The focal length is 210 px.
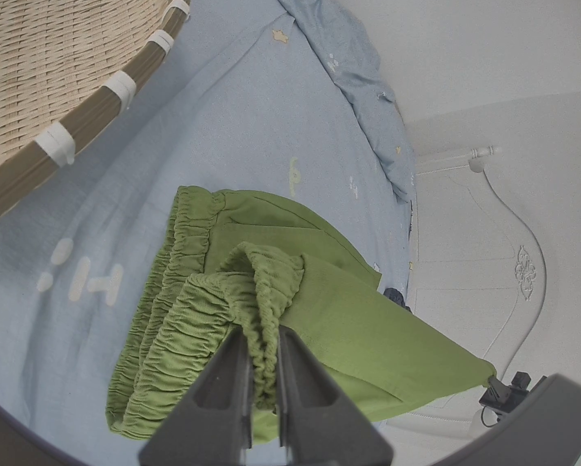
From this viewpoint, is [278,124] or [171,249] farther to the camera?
[278,124]

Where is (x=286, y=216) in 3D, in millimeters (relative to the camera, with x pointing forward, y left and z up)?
(203, 4, 16)

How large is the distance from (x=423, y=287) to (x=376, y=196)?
2.031 feet

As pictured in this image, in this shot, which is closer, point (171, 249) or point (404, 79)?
point (171, 249)

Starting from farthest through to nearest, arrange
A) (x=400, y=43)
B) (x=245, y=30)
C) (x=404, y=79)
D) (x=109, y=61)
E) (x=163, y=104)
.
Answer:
(x=404, y=79), (x=400, y=43), (x=245, y=30), (x=163, y=104), (x=109, y=61)

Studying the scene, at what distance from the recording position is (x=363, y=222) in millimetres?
455

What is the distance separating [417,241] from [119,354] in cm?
118.0

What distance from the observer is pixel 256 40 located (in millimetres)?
212

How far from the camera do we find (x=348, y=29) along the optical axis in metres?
0.411

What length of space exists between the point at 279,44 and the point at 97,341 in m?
0.409

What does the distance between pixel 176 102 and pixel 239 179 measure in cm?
8.7

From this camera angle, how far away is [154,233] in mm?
124

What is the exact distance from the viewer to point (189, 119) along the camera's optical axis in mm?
145

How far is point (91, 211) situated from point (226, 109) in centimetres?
14.7

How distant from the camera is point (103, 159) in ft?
0.310

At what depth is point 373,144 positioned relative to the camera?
57.0 cm

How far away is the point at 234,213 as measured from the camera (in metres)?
0.153

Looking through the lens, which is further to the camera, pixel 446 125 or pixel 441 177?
pixel 446 125

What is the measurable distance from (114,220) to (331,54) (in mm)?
505

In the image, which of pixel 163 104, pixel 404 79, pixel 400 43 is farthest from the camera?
pixel 404 79

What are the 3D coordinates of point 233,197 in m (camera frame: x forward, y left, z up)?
(0.150, 0.041, 0.026)

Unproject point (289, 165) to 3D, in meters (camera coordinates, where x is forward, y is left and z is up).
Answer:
(0.248, 0.001, 0.081)

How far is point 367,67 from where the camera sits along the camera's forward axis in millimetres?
465
